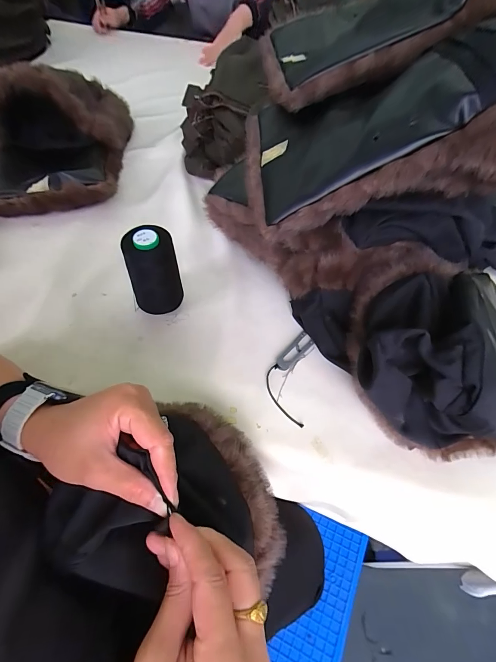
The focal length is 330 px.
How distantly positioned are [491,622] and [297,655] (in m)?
0.69

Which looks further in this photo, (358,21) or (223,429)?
(358,21)

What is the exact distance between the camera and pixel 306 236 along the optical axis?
1.341 feet

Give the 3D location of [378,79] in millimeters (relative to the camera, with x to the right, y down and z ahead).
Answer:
(145, -281, 384)

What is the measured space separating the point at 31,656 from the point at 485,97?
50.0cm

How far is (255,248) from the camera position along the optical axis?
0.47 meters

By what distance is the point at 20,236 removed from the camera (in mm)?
517

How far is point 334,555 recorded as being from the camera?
0.83m

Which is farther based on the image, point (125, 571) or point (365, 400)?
point (365, 400)

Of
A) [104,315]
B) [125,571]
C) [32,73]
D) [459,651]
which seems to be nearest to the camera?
[125,571]

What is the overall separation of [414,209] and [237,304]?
0.789ft

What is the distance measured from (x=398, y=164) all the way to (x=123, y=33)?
128.7cm

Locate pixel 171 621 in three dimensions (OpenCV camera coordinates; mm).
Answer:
(-42, 159, 173)

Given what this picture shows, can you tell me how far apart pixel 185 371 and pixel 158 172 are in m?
0.46

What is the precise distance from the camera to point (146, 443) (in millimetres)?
215

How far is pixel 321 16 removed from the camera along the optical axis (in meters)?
0.50

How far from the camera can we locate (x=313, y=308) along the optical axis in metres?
0.42

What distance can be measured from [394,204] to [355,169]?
80mm

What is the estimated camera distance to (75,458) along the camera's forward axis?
21.0 cm

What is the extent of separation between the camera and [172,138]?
726 millimetres

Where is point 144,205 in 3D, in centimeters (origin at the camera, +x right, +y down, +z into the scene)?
(-19.0, -22.8, 60.0)

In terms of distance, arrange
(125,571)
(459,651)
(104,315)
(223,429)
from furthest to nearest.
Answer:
(459,651)
(104,315)
(223,429)
(125,571)

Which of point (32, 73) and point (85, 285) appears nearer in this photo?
point (85, 285)
